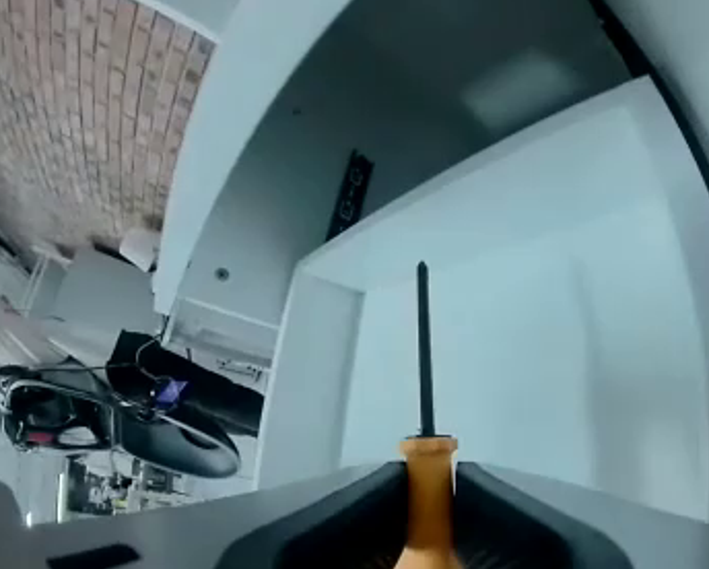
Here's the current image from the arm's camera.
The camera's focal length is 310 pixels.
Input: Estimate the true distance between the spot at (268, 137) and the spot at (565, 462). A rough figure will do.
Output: 19 inches.
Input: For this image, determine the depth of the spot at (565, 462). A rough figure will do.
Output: 5 inches.
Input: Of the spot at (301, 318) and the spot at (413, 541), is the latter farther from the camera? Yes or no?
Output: No.
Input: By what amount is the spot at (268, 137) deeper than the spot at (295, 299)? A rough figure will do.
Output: 3 inches.
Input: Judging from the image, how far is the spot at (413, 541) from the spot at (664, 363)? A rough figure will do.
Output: 6 inches.
